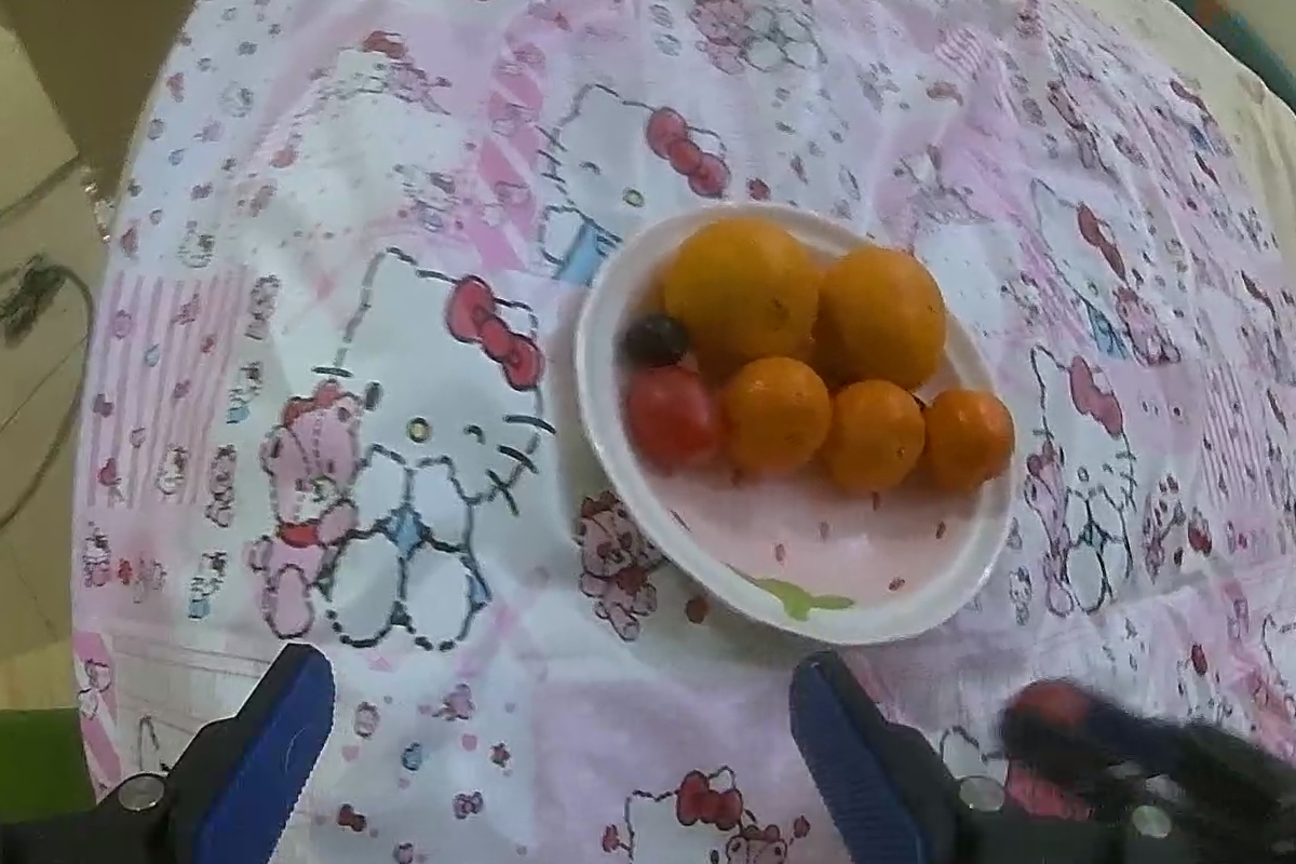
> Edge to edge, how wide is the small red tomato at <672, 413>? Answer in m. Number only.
0.032
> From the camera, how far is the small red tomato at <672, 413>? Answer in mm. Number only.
228
